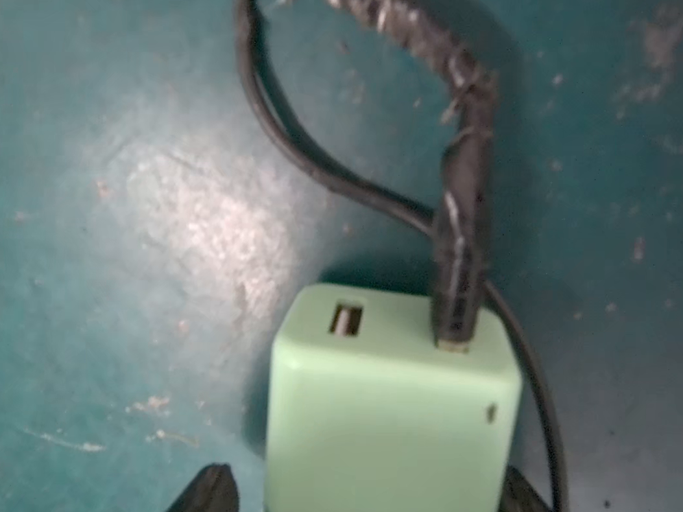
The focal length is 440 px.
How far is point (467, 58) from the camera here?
2.85 inches

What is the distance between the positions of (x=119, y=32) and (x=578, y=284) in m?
0.101

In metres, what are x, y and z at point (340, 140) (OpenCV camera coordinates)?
(0.000, -0.021, 0.084)

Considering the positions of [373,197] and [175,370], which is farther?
[175,370]

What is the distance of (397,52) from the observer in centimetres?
7.8

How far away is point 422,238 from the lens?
8.7cm

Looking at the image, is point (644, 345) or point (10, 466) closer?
point (644, 345)

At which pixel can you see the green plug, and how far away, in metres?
(385, 439), 0.071 metres

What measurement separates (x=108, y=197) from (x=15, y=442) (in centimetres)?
7.2

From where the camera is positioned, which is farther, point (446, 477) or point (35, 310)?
point (35, 310)

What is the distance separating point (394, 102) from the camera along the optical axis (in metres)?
0.081

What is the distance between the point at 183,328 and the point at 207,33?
0.059 metres

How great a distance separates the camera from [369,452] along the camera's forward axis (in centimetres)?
7.2

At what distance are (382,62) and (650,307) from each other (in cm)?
6.9

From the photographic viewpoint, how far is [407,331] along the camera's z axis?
7.5 centimetres

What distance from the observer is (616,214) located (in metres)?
0.082

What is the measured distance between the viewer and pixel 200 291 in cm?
9.7

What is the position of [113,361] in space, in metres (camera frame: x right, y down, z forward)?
(-0.055, 0.024, 0.106)
